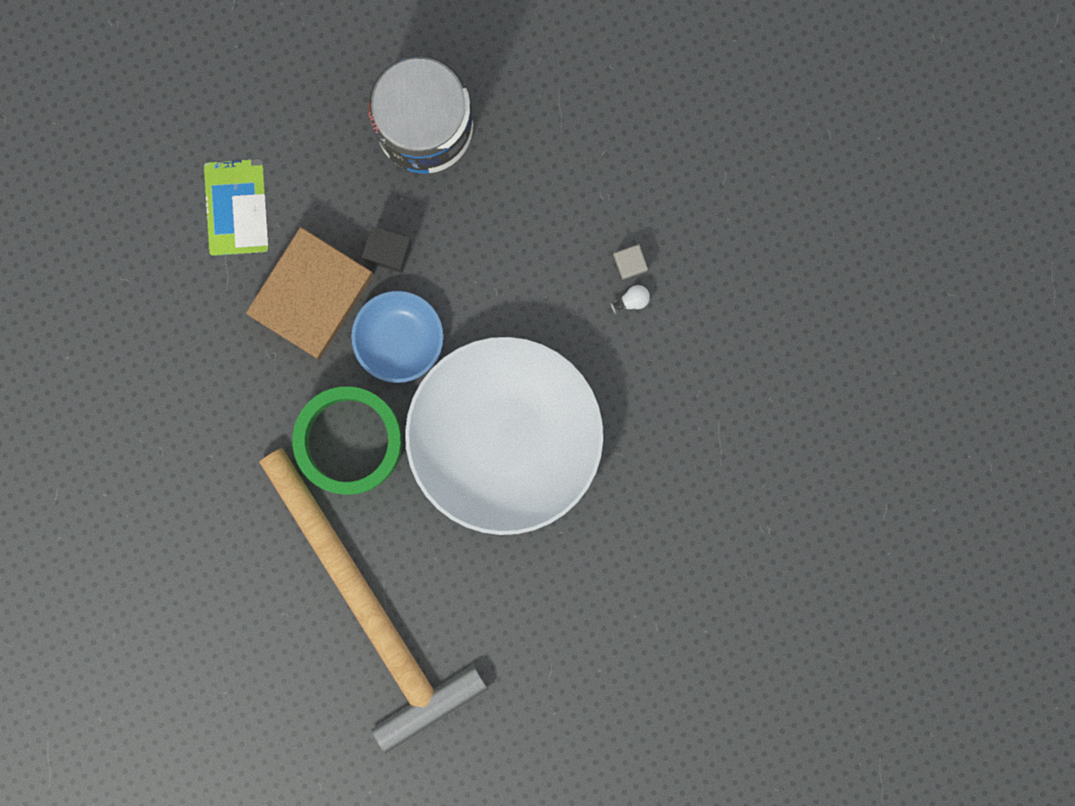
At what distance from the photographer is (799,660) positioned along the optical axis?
8.745 ft

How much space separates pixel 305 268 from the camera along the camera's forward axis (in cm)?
264.2

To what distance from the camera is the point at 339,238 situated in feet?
8.795

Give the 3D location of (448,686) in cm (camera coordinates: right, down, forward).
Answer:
(-8.1, 25.9, 264.2)

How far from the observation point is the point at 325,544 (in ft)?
8.675

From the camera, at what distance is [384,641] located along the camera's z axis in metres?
2.641

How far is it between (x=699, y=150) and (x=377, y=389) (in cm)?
37.0

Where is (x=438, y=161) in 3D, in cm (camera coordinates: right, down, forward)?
(-8.9, -21.8, 261.2)

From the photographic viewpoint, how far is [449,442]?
8.749 ft

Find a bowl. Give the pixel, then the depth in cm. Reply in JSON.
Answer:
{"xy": [503, 435], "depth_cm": 266.9}

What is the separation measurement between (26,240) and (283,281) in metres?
0.248

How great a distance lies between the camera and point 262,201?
2681mm

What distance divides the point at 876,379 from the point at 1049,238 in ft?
0.678

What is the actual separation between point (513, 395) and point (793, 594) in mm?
316

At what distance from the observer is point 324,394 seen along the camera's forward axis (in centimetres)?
262.7
